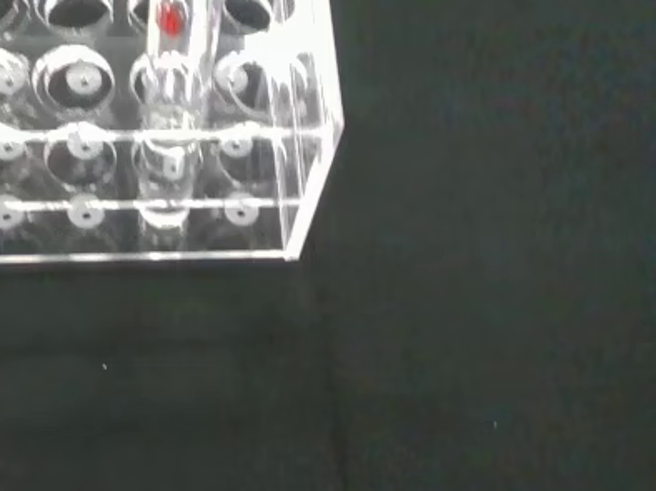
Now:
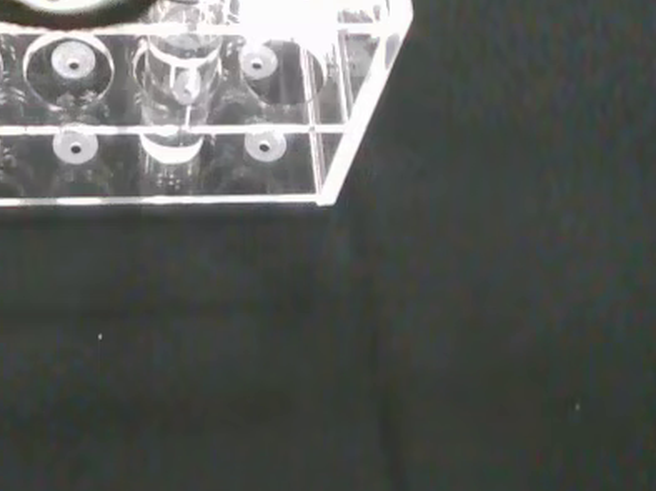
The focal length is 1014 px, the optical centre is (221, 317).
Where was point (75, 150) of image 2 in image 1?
[86, 217]
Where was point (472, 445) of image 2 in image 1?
[407, 455]
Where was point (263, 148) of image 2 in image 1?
[240, 214]
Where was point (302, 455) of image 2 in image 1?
[268, 462]
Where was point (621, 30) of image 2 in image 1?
[540, 113]
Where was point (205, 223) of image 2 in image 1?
[191, 274]
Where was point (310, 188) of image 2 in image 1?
[279, 246]
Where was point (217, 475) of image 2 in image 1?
[199, 478]
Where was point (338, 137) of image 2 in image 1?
[297, 208]
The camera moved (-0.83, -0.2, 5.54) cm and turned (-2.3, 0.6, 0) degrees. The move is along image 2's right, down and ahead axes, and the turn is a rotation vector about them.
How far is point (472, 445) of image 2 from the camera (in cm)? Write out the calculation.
In image 1: (407, 455)
Lens distortion: small
Corrected for the turn = (407, 455) rotated by (2.3, -0.6, 0) degrees = (395, 414)
Disparity in x = 395 - 472 = -77 px
Pixels from centre = 395 - 221 = 174 px
Depth = (focal length * move right - pixels from centre * move ahead) / disparity = (1014 * (-0.83) - 174 * 5.54) / (-77) = (-841.62 - 963.96) / (-77) = -1805.58 / (-77) = 23.4 cm
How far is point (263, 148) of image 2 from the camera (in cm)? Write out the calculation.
In image 1: (240, 214)
Lens distortion: small
Corrected for the turn = (240, 214) rotated by (2.3, -0.6, 0) degrees = (229, 173)
Disparity in x = 229 - 263 = -34 px
Pixels from centre = 229 - 221 = 8 px
Depth = (focal length * move right - pixels from centre * move ahead) / disparity = (1014 * (-0.83) - 8 * 5.54) / (-34) = (-841.62 - 44.32) / (-34) = -885.94 / (-34) = 26.1 cm
